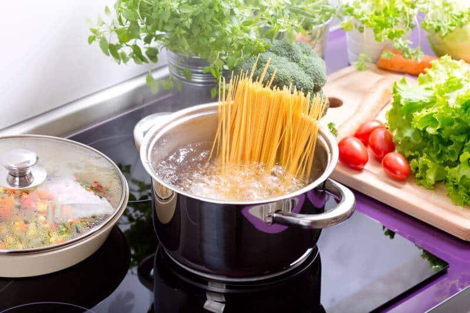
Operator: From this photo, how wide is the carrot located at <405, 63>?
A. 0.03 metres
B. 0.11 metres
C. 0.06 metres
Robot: A. 0.03 metres
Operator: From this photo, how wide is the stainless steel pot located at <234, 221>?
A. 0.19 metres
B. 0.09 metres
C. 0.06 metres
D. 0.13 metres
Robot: A. 0.19 metres
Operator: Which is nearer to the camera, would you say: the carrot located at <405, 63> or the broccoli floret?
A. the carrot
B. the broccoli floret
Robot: B. the broccoli floret
